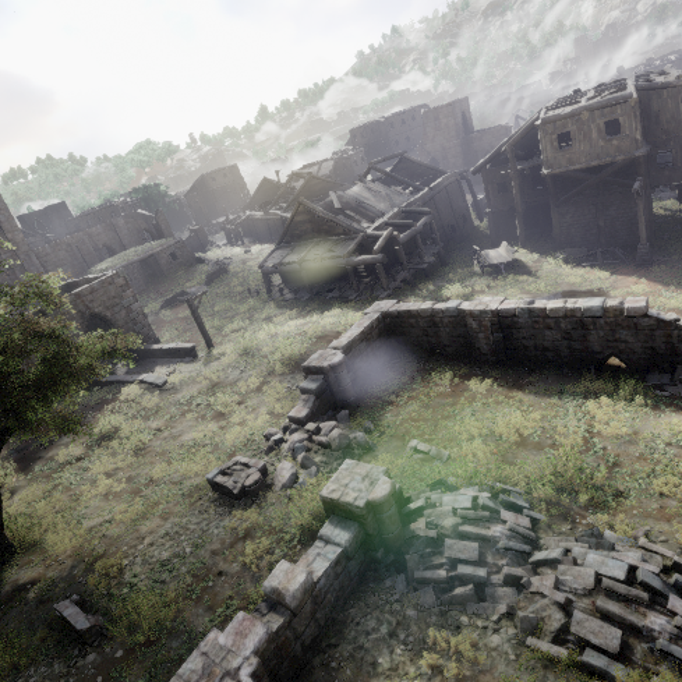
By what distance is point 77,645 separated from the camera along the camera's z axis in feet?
35.2

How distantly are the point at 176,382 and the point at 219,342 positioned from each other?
6.70 metres

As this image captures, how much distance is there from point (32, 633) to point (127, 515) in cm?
347

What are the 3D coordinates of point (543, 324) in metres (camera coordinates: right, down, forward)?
(7.50, -0.67, 16.59)

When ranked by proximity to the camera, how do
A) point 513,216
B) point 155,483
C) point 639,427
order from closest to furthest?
point 639,427
point 155,483
point 513,216

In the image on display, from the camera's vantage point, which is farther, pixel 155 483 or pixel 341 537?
pixel 155 483

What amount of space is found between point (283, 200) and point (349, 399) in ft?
139

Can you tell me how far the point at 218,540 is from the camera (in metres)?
12.7

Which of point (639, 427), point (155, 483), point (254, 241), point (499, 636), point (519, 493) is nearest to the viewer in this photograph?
point (499, 636)

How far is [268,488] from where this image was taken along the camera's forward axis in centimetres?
1413

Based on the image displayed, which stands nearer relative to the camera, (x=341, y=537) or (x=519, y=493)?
(x=341, y=537)

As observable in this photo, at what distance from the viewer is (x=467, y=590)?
31.3 feet

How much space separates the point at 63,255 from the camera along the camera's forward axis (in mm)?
43045

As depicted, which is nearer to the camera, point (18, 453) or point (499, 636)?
point (499, 636)

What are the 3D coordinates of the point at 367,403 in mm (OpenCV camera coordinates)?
(1021, 2384, 17642)

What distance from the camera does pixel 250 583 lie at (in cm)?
1126

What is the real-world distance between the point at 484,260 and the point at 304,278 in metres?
12.3

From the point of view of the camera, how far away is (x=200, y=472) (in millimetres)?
15471

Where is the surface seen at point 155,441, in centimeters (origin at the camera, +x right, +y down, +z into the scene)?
(-753, 400, 1842)

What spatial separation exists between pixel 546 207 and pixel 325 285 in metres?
17.7

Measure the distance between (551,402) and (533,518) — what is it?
5.25 metres

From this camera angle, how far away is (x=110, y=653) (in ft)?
34.0

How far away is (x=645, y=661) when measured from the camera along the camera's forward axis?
754 centimetres
